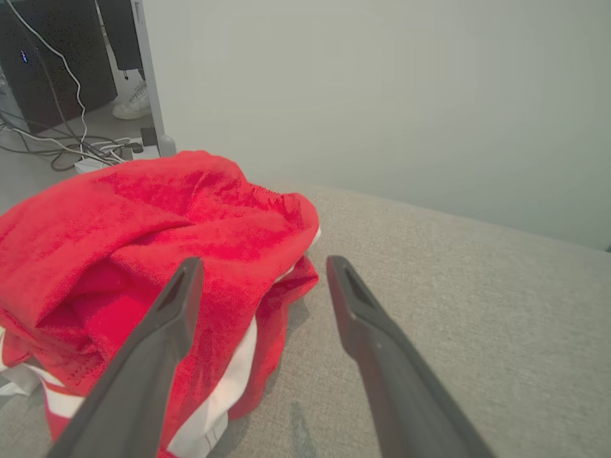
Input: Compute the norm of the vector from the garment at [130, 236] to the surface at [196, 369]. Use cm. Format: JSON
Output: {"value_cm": 6.5}
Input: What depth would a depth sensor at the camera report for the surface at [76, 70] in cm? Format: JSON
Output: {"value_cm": 133.3}
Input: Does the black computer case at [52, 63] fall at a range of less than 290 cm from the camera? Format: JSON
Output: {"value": true}
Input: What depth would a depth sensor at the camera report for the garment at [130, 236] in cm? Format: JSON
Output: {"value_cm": 13.2}
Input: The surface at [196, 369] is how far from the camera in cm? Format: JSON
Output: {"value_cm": 12.3}
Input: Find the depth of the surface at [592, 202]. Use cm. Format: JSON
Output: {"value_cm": 57.7}
